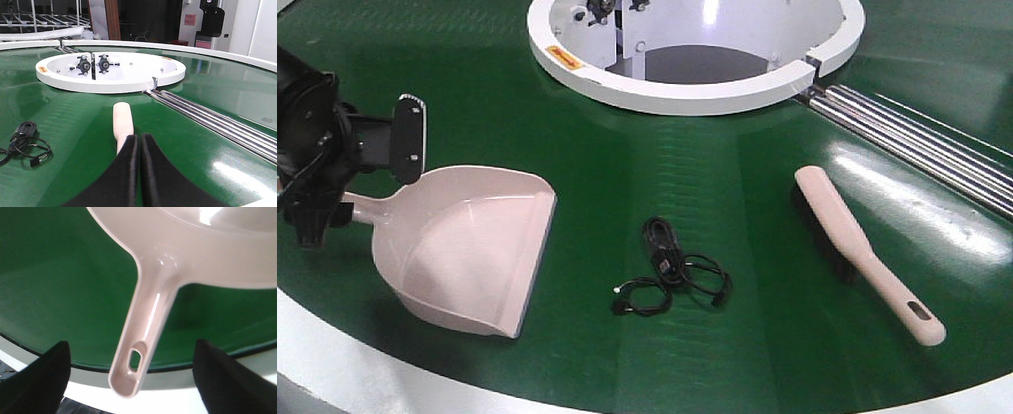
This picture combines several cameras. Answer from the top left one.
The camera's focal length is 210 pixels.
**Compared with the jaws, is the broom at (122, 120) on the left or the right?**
left

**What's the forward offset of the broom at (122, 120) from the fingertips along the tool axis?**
267 millimeters

